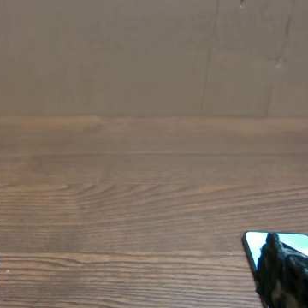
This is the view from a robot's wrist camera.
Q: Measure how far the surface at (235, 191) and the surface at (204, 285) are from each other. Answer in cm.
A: About 16.0 cm apart.
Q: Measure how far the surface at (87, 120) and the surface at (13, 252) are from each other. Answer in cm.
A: About 35.1 cm apart.
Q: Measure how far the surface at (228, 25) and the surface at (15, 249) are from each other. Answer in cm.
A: About 52.3 cm apart.
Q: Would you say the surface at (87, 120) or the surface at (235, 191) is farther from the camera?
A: The surface at (87, 120) is the farther one.
